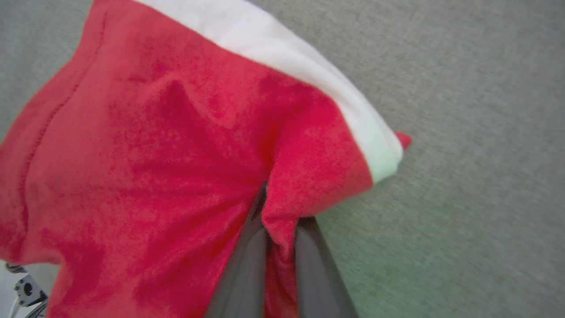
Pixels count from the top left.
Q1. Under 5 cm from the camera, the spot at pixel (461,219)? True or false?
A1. false

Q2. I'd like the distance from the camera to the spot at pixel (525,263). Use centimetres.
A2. It's 8.7 cm away.

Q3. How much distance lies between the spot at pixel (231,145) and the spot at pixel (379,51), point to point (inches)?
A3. About 3.3 in, straight-line.

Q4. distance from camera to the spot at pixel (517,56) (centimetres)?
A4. That's 9.5 cm.

